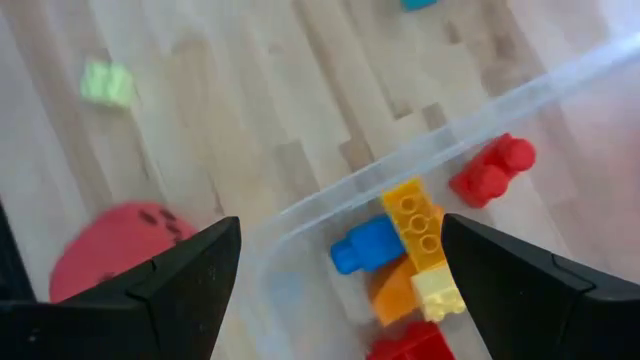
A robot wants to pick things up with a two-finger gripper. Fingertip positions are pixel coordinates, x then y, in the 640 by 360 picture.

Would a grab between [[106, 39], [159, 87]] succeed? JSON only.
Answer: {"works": false, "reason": "slips"}

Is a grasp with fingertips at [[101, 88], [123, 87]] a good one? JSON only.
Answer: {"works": false, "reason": "too_narrow"}

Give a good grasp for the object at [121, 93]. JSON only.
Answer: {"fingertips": [[83, 67], [139, 112]]}

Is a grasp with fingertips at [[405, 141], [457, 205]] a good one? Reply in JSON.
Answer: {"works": false, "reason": "slips"}

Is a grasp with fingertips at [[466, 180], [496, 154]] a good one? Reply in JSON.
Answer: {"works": false, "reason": "too_narrow"}

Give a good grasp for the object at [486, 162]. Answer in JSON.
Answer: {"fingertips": [[464, 152], [508, 192]]}

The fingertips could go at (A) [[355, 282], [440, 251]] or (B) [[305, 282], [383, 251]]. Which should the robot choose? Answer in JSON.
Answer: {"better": "A", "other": "finger_hits_object"}

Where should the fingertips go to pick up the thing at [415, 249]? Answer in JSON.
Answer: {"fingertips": [[351, 283], [444, 249]]}

